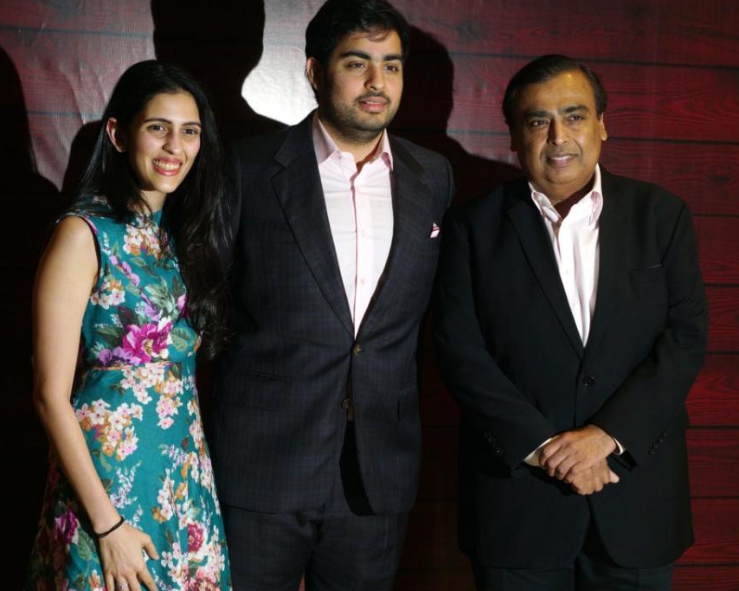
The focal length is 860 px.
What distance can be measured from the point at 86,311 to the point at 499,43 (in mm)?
1366

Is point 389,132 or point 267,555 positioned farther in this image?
point 389,132

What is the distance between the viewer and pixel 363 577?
74.2 inches

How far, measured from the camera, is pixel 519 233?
1.80 metres

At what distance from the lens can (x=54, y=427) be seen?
145 cm

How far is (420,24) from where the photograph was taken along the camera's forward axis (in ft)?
7.54

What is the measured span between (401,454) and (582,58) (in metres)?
1.22

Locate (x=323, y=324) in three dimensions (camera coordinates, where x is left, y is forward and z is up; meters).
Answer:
(0.10, 1.78, -0.06)

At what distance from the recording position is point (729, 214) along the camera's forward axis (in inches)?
96.4

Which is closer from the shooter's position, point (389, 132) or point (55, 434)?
point (55, 434)

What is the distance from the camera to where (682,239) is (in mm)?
1791

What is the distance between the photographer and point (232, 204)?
1821mm

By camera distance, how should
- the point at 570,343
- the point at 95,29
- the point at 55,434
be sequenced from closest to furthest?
the point at 55,434, the point at 570,343, the point at 95,29

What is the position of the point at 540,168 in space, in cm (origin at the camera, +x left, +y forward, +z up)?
(-36, 181, 27)

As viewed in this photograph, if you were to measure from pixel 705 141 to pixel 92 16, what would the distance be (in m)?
1.68

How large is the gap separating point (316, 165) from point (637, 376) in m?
0.79

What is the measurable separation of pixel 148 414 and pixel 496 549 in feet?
2.50

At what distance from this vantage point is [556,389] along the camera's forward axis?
1741mm

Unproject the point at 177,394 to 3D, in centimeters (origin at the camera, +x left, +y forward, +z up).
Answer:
(36, 161, -19)

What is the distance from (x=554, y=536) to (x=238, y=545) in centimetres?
66

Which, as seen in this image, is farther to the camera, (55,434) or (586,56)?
(586,56)

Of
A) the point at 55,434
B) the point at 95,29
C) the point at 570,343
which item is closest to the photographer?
the point at 55,434

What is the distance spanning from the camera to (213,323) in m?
1.72
